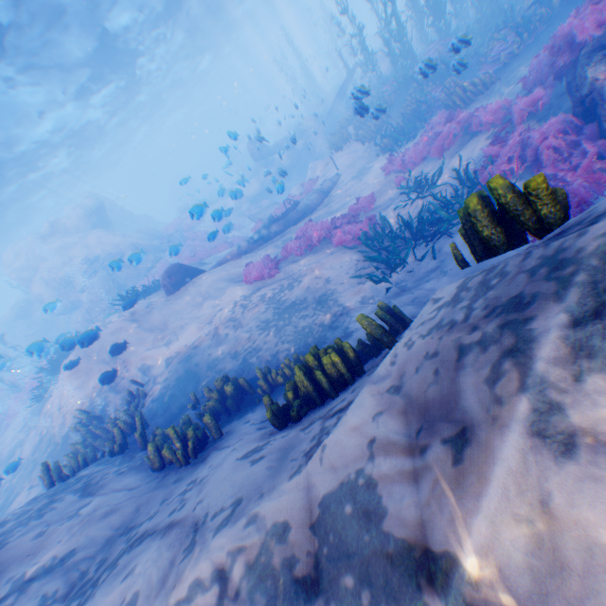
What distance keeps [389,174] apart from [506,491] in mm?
12455

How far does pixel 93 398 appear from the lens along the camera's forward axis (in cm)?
1030

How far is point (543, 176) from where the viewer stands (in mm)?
2225

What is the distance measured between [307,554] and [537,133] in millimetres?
8757

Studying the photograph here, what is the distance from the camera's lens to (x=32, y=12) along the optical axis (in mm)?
12344

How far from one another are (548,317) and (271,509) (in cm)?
215

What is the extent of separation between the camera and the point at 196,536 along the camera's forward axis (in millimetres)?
2451

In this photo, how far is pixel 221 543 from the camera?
2.14m

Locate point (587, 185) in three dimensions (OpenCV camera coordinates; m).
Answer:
(5.16, -2.14, 5.50)

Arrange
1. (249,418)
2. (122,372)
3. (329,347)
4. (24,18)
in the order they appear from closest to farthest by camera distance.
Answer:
(329,347), (249,418), (122,372), (24,18)

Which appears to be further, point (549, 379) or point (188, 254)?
point (188, 254)

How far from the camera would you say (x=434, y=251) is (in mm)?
7516

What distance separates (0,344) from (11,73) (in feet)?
97.7

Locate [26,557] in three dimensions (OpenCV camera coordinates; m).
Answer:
(-3.73, 3.42, 4.08)

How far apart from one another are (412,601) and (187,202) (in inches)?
1780

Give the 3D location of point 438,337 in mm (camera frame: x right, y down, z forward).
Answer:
(972, 247, 2168)

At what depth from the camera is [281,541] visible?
2.01 meters

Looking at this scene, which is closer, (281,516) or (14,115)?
(281,516)

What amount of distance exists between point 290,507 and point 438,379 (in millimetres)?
1396

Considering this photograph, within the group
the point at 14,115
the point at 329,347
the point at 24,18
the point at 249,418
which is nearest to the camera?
the point at 329,347

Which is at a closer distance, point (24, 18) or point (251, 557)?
point (251, 557)

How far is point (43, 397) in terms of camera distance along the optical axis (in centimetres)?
1481

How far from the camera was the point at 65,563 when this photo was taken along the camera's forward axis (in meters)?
3.76
